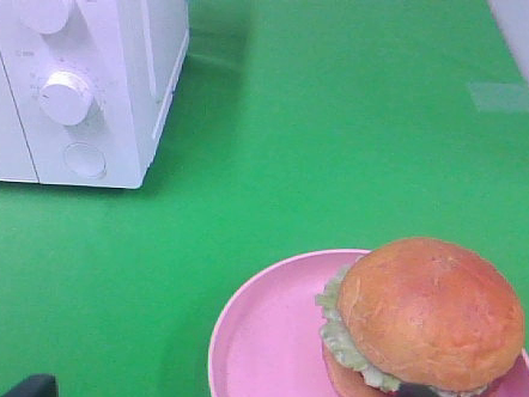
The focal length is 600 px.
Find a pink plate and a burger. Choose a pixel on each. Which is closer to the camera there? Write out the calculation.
Pink plate: at (267, 396), depth ~ 39.8 cm
Burger: at (423, 324), depth ~ 32.4 cm
Depths: 32.4 < 39.8
Closer to the camera: burger
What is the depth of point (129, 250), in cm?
49.4
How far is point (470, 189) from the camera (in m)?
0.549
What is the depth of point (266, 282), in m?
0.444
